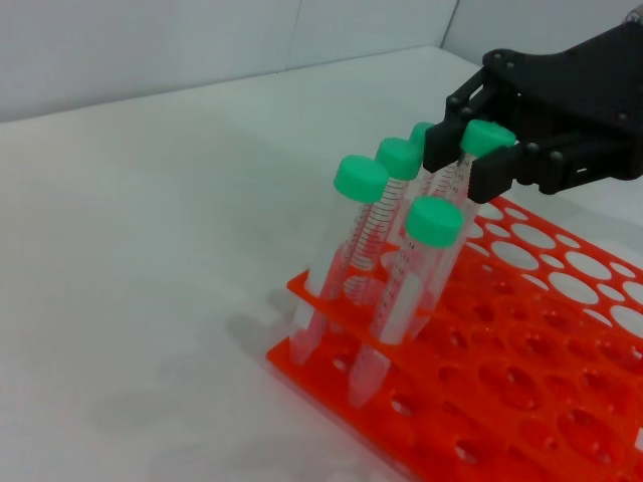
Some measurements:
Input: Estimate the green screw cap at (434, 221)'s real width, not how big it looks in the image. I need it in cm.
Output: The green screw cap at (434, 221): about 2.1 cm.
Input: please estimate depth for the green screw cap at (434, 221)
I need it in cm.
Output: Approximately 23.4 cm.
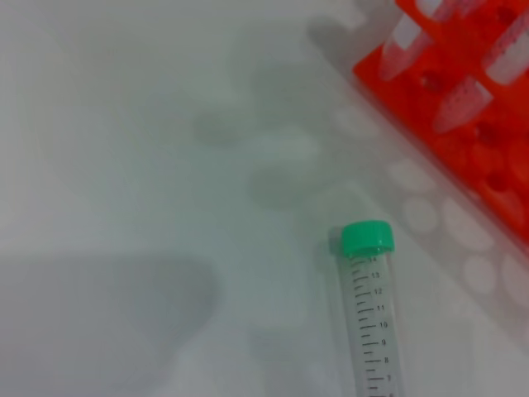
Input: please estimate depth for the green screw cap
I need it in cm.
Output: Approximately 19.7 cm.
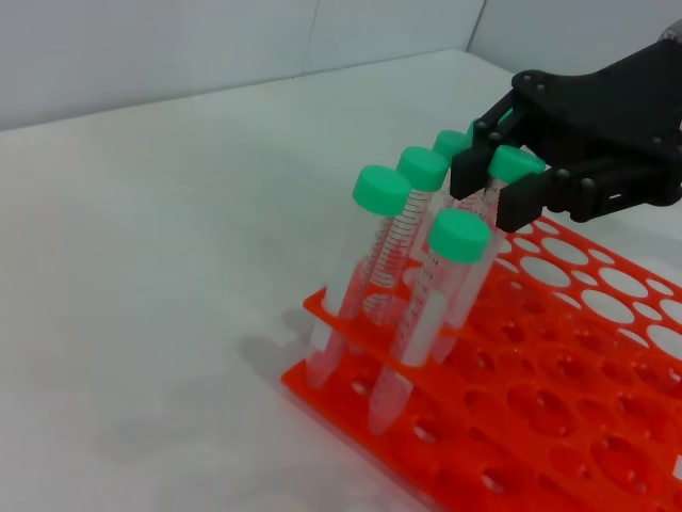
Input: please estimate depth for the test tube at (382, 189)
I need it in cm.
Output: Approximately 24.7 cm.
